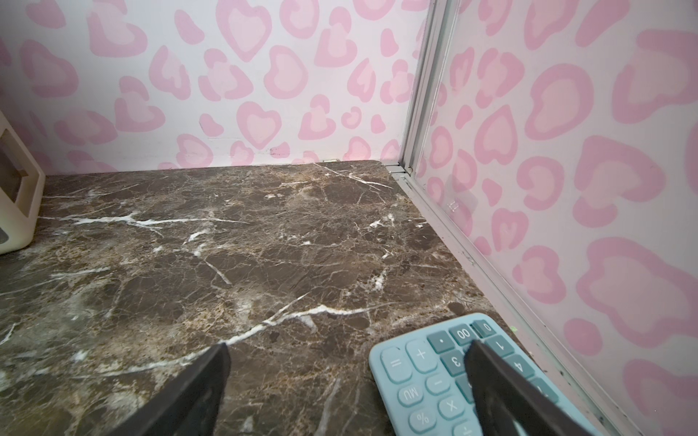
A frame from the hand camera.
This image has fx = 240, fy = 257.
### i need the depth for the surface at 141,283
In cm, please.
23.5

### How long would a straight line from the surface at 344,319 to the surface at 143,180 be? In cm, please.
36.6

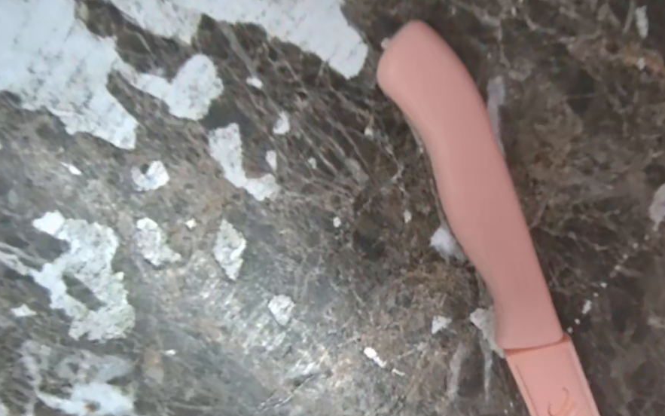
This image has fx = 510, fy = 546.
### i need the depth for the surface at 195,222
In cm, please.
14.4

### How long would a straight line from the surface at 221,166 to the surface at 422,385 be? In cm, please.
8.3

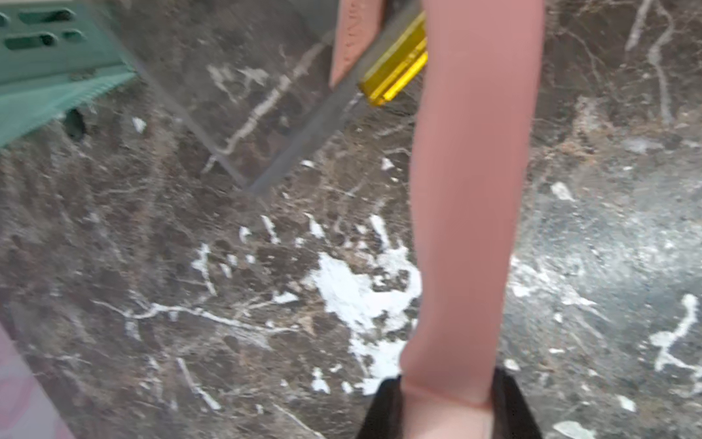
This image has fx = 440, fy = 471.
### i need the depth for the surface at 22,415
In cm, please.
64.7

### How long would a straight line from the surface at 21,108 to the surface at 175,37 be? In cm, please.
9.9

